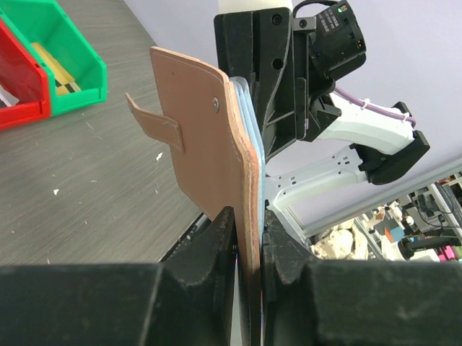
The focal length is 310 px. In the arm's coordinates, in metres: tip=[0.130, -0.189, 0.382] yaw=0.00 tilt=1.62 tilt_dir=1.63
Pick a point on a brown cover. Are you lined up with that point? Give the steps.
Brown cover: at (198, 126)
Going straight down, the gripper lands: below the image
Offset right in the image ≈ -0.033 m
Offset up in the image ≈ 0.038 m
Image right, in the arm's axes = (cos(yaw), sin(yaw)) = (cos(0.00), sin(0.00)) = (1.000, 0.000)
Image up, in the arm's axes = (-sin(yaw), cos(yaw)) = (0.000, 1.000)
Move = offset right × image right + offset up × image up = -0.033 × (1.000, 0.000) + 0.038 × (0.000, 1.000) = (-0.033, 0.038) m
Goal = tip + move = (0.130, -0.189) + (-0.033, 0.038) = (0.097, -0.151) m
Distance to move = √((-0.033)² + 0.038²) = 0.050 m
Lined up (within 0.02 m)? 0.050 ≥ 0.02, so no
